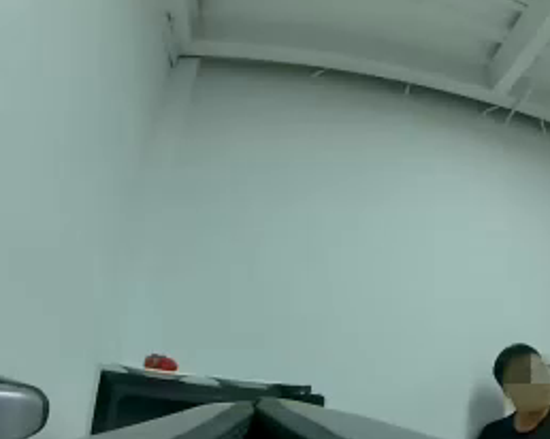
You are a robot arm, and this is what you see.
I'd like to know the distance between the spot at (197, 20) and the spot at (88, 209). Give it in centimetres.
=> The distance is about 124.6 cm.
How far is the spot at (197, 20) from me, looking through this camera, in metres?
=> That's 1.609 m.
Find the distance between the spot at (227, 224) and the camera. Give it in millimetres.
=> Roughly 1396 mm from the viewpoint.
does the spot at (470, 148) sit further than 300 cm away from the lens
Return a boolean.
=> False
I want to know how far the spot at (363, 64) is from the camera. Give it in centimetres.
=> Its depth is about 162.4 cm.
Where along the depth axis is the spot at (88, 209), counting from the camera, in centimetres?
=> The spot at (88, 209) sits about 99.7 cm away.
